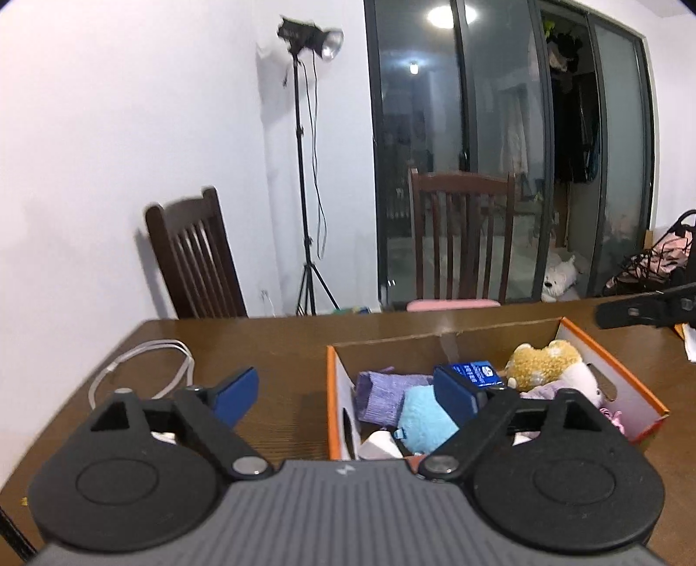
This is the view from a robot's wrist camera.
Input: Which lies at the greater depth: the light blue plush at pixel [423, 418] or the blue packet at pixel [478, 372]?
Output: the blue packet
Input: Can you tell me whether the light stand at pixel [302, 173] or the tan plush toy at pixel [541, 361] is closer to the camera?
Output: the tan plush toy
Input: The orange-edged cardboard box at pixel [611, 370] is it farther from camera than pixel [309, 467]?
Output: yes
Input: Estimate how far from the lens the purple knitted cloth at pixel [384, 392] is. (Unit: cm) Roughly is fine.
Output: 32 centimetres
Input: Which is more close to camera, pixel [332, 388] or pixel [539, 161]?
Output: pixel [332, 388]
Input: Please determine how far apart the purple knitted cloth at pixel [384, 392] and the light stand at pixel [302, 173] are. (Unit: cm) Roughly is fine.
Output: 139 centimetres
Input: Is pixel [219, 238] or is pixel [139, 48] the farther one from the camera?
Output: pixel [219, 238]
